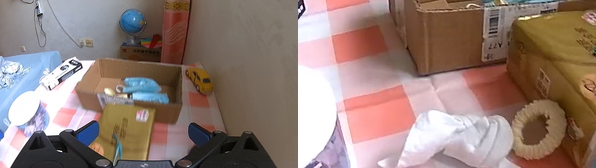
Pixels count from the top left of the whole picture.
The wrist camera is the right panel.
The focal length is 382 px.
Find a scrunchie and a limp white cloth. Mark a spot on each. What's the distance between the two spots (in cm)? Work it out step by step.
Scrunchie: at (539, 130), depth ~ 28.6 cm
Limp white cloth: at (462, 141), depth ~ 26.1 cm
Difference in the image plane ~ 6.1 cm
Depth difference = 28.6 - 26.1 = 2.5 cm
Distance = sqrt(difference in the image plane**2 + depth difference**2) = sqrt(6.1**2 + 2.5**2) = 6.6 cm
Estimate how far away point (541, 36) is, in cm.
30.0
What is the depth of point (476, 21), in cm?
32.7
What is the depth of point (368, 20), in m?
0.434
